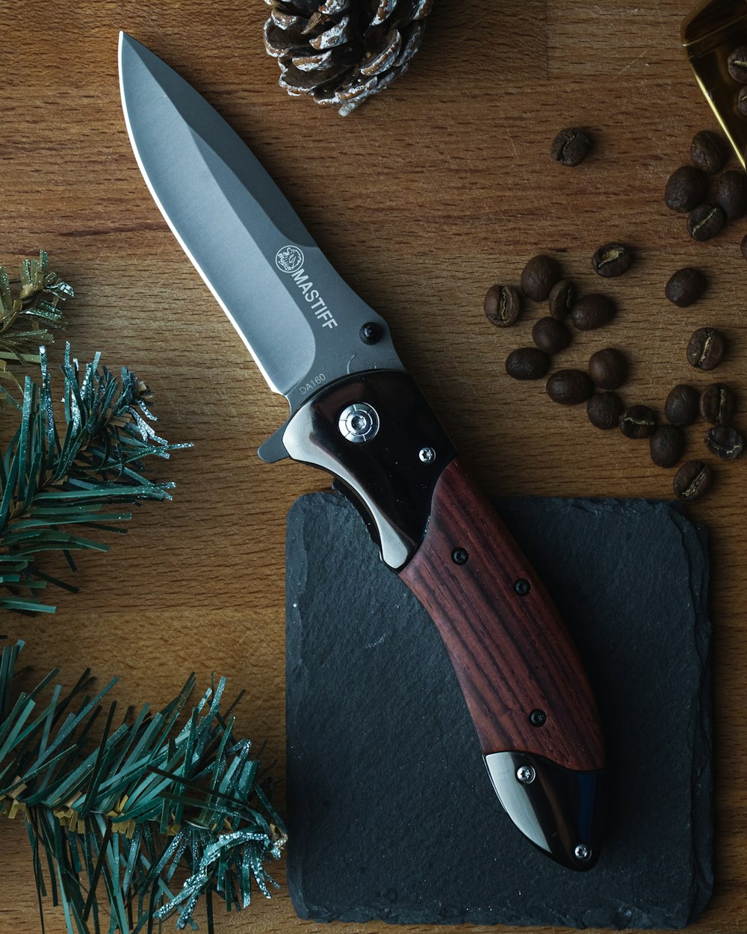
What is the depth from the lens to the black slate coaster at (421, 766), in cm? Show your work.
Edge pixels: (505, 498), (505, 925)
Physical size across the view ≈ 10.0 cm
Size in the image = 925 − 498 = 427 px
Focal length ≈ 1730 px
Depth = focal length × physical size ÷ size in the image = 1730 × 10.0 ÷ 427 = 40.5 cm
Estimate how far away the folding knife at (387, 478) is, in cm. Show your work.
Edge pixels: (119, 52), (598, 846)
Physical size across the view ≈ 21.0 cm
Size in the image = √((598 − 119)² + (846 − 52)²) = 927 px
Depth = focal length × physical size ÷ size in the image = 1730 × 21.0 ÷ 927 = 39.2 cm
